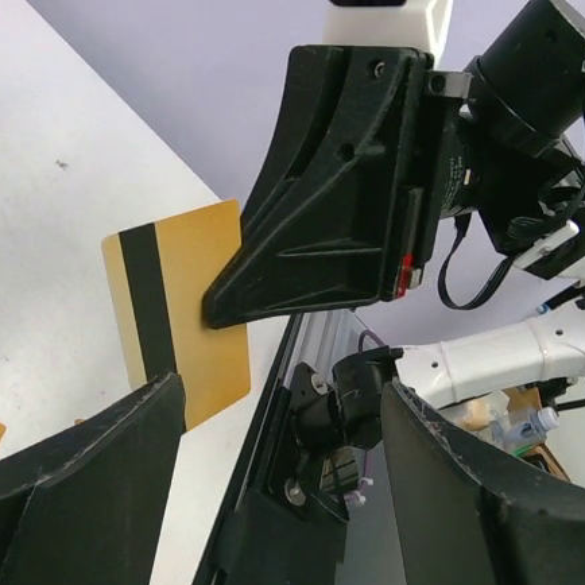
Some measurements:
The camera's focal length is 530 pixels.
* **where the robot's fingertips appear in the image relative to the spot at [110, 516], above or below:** above
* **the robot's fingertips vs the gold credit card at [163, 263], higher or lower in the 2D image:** lower
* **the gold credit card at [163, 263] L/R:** left
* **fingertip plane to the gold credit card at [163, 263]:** 4.3 cm
